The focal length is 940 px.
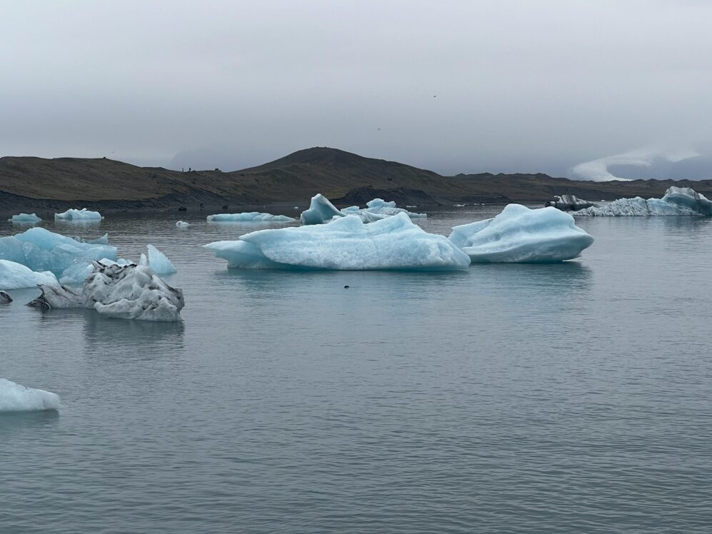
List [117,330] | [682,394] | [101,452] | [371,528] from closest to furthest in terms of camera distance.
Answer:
[371,528]
[101,452]
[682,394]
[117,330]

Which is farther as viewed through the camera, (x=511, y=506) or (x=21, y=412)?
(x=21, y=412)

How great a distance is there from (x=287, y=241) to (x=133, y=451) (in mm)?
22344

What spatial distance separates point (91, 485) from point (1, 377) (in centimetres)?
652

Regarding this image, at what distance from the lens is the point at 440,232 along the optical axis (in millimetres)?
59823

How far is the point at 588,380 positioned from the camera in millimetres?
16133

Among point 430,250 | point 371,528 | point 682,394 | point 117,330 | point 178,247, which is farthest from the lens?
point 178,247

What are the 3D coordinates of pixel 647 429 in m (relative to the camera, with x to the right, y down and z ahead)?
(4.06, 2.26, 13.05)

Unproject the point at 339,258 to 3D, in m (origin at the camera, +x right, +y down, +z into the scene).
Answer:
(-0.60, -0.30, 34.19)

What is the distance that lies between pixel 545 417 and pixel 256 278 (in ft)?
66.9

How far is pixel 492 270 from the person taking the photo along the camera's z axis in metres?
35.0

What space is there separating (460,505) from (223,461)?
10.4 feet

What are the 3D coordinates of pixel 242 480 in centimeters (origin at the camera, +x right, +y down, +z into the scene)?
(-133, 251, 1100)

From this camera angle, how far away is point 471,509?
33.2 ft

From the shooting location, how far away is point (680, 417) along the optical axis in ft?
44.8

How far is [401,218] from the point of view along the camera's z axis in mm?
34566

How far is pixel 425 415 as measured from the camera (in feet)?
45.2

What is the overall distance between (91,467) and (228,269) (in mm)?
24822

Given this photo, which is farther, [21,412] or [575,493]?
[21,412]

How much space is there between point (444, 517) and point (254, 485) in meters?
2.33

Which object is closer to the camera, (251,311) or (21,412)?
(21,412)

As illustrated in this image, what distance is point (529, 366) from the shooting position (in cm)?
1730

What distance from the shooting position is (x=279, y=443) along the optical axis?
40.8 feet
